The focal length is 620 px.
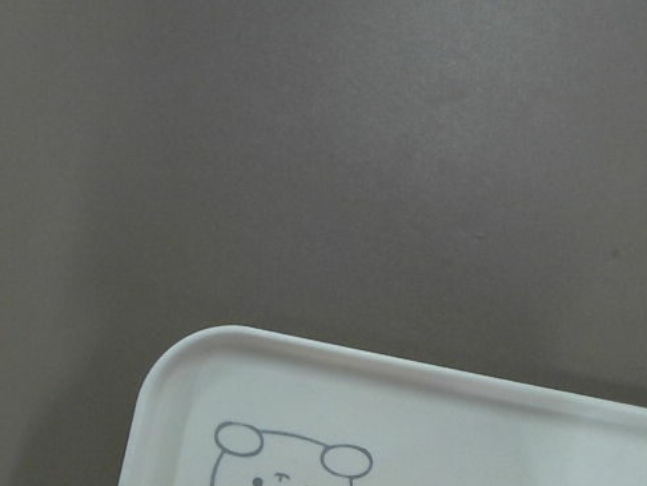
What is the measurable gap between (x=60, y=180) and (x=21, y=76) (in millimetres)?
46

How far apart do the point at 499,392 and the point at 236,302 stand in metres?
0.107

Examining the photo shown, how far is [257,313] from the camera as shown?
0.239 m

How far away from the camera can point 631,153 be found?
0.256 metres

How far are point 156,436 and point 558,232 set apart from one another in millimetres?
175

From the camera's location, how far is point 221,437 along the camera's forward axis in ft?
0.753

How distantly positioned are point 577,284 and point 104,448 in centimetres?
19.5

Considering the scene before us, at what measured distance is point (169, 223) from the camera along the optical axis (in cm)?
24.3

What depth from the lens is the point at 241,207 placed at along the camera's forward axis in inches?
9.64

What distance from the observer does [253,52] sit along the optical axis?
0.833 feet

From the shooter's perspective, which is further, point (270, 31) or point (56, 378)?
point (270, 31)

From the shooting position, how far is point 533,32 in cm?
26.1

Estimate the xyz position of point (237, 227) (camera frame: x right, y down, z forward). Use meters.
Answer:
(-0.034, -0.006, 0.244)

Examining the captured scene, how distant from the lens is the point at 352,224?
24.6 cm

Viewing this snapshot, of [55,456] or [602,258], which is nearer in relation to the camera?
[55,456]

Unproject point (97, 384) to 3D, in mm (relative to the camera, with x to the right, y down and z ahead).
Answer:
(-87, 54, 232)

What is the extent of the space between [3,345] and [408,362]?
157 mm

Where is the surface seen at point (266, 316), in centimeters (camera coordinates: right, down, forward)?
(-2.2, 2.9, 23.9)

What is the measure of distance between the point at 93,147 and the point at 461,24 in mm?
158

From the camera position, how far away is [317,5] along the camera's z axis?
258 mm
